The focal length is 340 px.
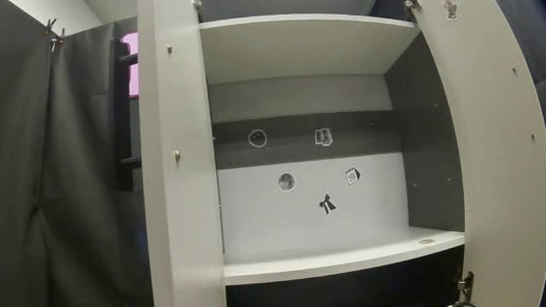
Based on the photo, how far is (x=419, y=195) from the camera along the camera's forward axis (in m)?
0.739

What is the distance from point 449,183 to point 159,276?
2.015 ft

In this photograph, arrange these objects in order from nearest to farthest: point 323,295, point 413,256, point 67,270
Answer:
point 413,256 < point 323,295 < point 67,270

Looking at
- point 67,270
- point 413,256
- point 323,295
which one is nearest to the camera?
point 413,256

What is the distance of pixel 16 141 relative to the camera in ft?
3.011

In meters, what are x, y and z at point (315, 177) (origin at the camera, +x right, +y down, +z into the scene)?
(0.102, 0.063, 0.786)

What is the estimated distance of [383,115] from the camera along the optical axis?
2.761 ft

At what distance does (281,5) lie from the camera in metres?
0.758

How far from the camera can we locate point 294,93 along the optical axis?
32.08 inches

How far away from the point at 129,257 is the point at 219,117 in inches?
25.34

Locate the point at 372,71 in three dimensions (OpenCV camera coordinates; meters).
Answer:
(0.272, -0.249, 0.837)

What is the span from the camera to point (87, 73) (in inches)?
42.89

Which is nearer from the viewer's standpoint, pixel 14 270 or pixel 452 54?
pixel 452 54

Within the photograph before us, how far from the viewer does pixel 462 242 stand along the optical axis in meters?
0.535

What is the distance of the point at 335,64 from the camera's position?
78.3 cm

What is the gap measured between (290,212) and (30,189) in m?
0.908

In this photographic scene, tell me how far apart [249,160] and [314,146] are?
6.31 inches

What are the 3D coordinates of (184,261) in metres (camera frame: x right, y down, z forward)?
(-0.061, 0.088, 0.219)

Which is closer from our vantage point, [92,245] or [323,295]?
[323,295]

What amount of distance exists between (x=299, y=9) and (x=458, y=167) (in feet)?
1.825

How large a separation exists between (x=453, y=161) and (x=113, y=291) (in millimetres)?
1111

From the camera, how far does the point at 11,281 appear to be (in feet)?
2.401

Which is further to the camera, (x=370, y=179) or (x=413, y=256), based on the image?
(x=370, y=179)
